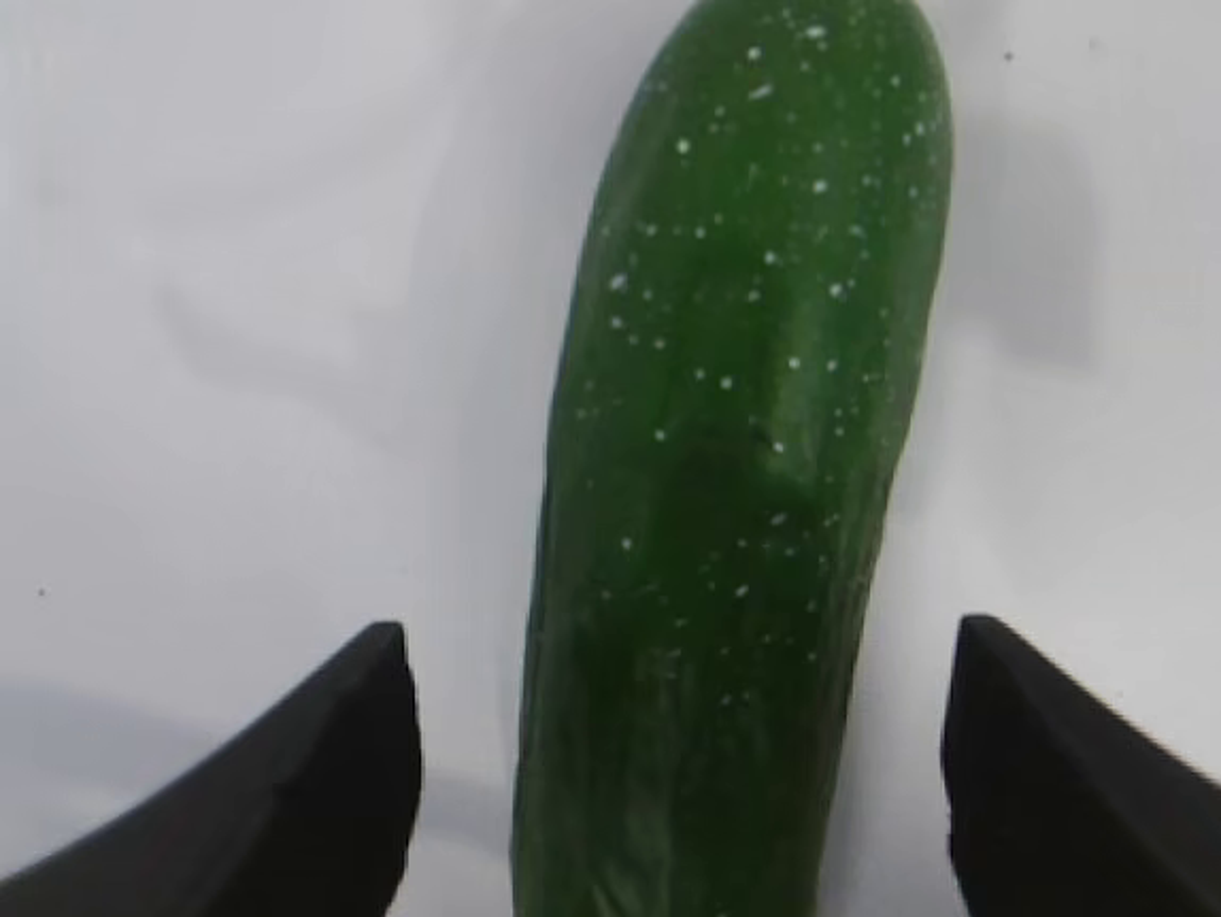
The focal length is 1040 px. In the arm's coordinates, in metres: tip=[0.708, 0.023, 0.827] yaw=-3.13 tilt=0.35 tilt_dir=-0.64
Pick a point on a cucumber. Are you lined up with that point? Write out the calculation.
Cucumber: at (734, 532)
Where the gripper would land: (679, 684)
Gap right in the image ≈ 0.006 m
Gap up in the image ≈ 0.019 m
Image right, in the arm's axes = (cos(yaw), sin(yaw)) = (cos(-3.13), sin(-3.13)) = (-1.000, -0.012)
Image up, in the arm's axes = (-sin(yaw), cos(yaw)) = (0.012, -1.000)
Move = gap right × image right + gap up × image up = 0.006 × (-1.000, -0.012) + 0.019 × (0.012, -1.000) = (-0.006, -0.019) m
Target = tip + move = (0.708, 0.023) + (-0.006, -0.019) = (0.702, 0.004) m
Length of the move = √((-0.006)² + (-0.019)²) = 0.01992 m
Lined up (within 0.02 m)? 0.01992 < 0.02, so yes
